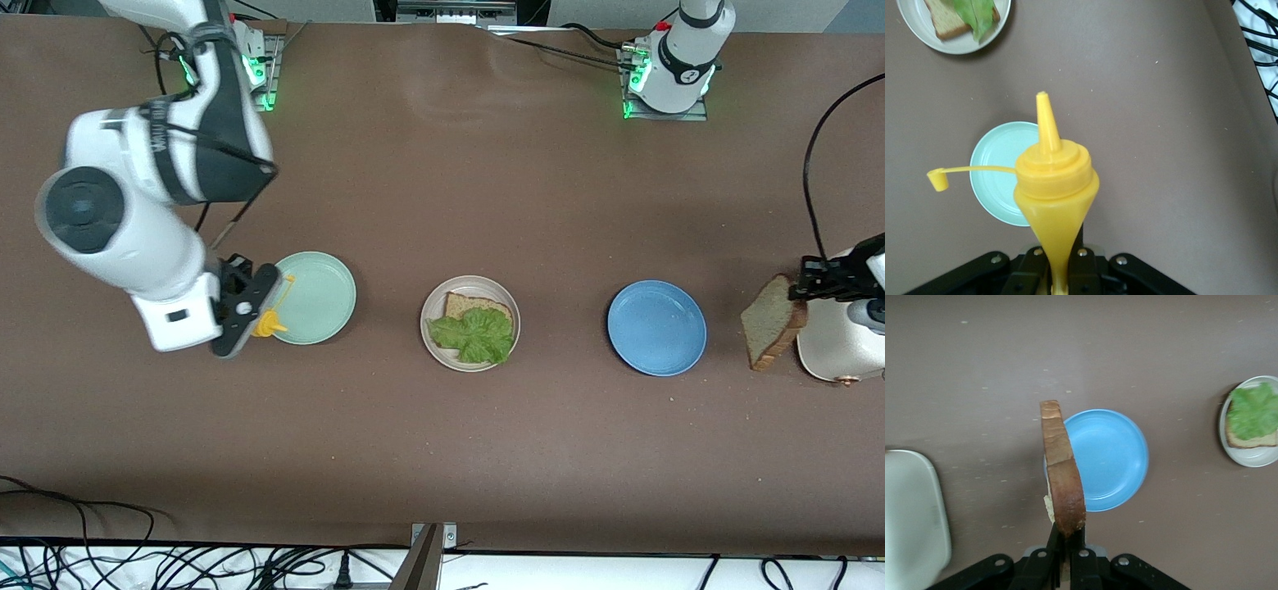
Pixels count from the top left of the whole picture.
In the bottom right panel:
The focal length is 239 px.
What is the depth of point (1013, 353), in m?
0.421
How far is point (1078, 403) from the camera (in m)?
0.456
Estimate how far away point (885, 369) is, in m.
0.386
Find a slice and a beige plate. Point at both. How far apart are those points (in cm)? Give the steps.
Slice: pixel (1063, 473), depth ≈ 13.5 cm
Beige plate: pixel (1254, 458), depth ≈ 53.7 cm
Difference in the image plane ≈ 40.1 cm
Depth difference = 53.7 - 13.5 = 40.2 cm
Distance = sqrt(difference in the image plane^2 + depth difference^2) = sqrt(40.1^2 + 40.2^2) = 56.8 cm
